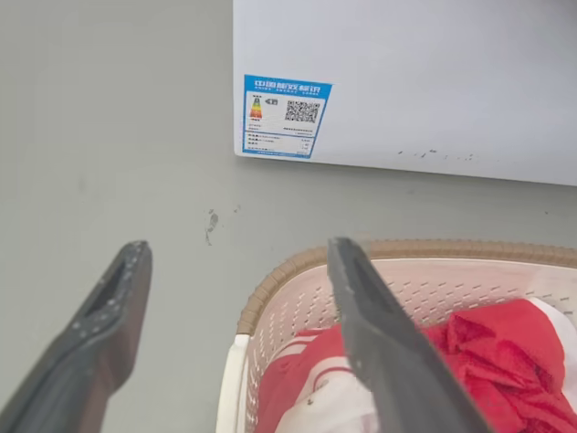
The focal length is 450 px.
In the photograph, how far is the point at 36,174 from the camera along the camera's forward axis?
1.593 feet

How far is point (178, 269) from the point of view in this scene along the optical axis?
44.5cm

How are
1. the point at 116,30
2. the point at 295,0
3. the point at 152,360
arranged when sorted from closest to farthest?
1. the point at 295,0
2. the point at 152,360
3. the point at 116,30

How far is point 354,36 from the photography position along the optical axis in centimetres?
31.1

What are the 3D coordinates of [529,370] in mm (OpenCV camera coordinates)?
(175, 112, 334)

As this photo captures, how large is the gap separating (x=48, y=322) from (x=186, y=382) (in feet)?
0.488

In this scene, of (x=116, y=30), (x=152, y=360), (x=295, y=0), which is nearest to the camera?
(x=295, y=0)

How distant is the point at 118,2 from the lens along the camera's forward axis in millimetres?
611

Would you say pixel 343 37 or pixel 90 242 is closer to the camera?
pixel 343 37

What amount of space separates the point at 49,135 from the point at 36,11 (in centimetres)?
22.3

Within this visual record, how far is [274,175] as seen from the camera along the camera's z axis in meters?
0.498

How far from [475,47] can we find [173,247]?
1.048ft

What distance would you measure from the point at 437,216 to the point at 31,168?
455mm

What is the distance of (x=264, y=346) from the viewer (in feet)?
1.056

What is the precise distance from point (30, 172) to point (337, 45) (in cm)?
37.5

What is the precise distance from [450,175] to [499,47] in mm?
212

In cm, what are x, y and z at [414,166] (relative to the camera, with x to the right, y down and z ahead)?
(12.6, -5.0, 46.3)

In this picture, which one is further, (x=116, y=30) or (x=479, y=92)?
(x=116, y=30)

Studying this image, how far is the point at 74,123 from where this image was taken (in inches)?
20.37

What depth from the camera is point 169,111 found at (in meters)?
0.531

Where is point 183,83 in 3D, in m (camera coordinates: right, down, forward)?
(-0.132, -0.167, 0.552)

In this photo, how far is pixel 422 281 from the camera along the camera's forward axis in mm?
322
